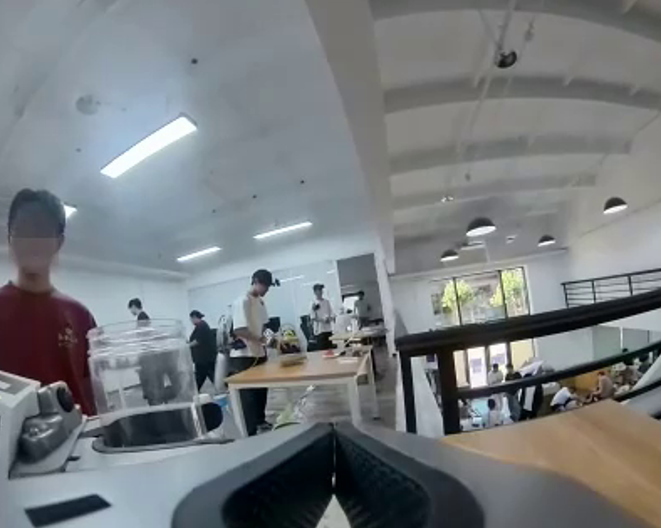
pixel (462, 113) camera range (m) = 3.3
pixel (457, 148) range from camera (m) = 4.0
depth at pixel (363, 207) (m) = 5.6
pixel (569, 287) z distance from camera (m) = 5.3
Euclidean pixel (462, 113)–pixel (398, 77) (m) = 1.2
